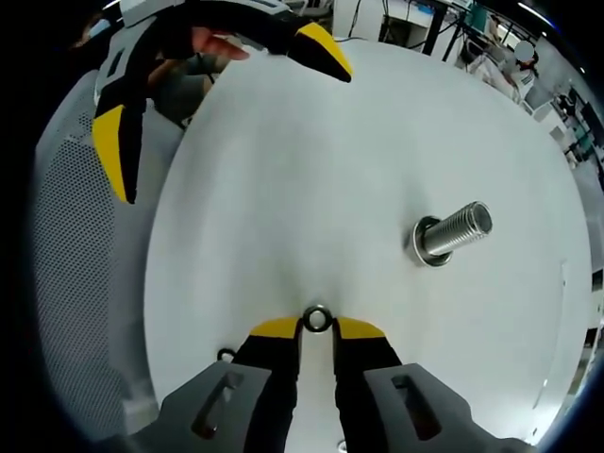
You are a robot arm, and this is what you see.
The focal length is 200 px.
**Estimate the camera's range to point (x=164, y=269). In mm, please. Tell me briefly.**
Along the camera's viewing axis, point (x=164, y=269) is 130 mm out.

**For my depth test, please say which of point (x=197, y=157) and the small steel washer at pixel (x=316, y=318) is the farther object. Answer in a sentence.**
Looking at point (x=197, y=157) and the small steel washer at pixel (x=316, y=318), the one further back is point (x=197, y=157).

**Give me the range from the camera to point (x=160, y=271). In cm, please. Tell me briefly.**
The depth of point (x=160, y=271) is 13.0 cm.

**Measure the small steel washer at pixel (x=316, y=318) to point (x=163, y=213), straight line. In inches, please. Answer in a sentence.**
The estimated distance from point (x=163, y=213) to the small steel washer at pixel (x=316, y=318) is 6.1 in.

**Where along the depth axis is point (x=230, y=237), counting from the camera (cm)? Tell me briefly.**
The camera is separated from point (x=230, y=237) by 13.7 cm.

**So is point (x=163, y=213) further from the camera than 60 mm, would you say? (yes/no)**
yes

